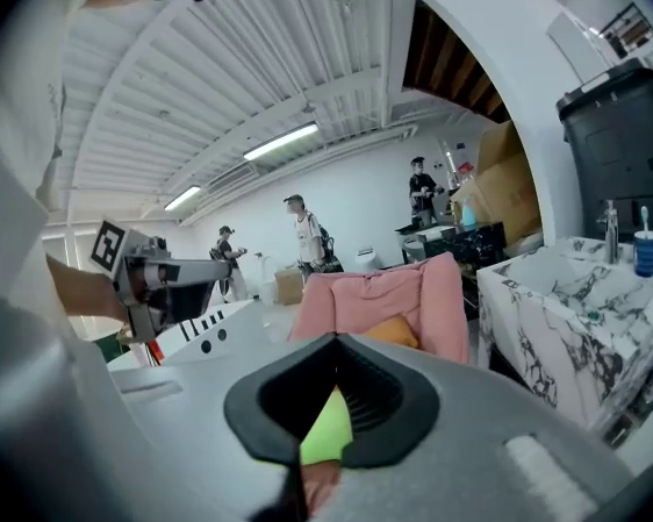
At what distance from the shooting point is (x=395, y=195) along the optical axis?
306.9cm

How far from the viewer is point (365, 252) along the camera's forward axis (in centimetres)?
330.4

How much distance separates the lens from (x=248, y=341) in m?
1.66

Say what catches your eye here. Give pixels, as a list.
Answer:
- star (328, 422)

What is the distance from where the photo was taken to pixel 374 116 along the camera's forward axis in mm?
2391

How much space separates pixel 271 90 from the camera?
4.976 feet

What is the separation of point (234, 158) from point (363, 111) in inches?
95.72

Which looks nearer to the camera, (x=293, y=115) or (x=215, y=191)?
(x=293, y=115)

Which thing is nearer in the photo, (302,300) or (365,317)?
(365,317)

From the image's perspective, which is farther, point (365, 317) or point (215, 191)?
point (215, 191)

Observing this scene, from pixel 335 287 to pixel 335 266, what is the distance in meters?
1.46

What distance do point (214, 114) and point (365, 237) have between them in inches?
124.12

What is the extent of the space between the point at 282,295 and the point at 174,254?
326.5 cm

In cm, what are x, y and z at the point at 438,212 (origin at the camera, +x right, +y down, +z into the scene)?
(128.7, -54.9, 173.9)

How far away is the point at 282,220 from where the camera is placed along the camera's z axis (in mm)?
3643

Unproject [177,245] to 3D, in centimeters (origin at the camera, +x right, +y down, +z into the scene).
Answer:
(-396.8, -33.2, 389.8)

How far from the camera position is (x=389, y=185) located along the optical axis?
3.06 meters

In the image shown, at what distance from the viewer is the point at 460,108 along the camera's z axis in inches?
75.90
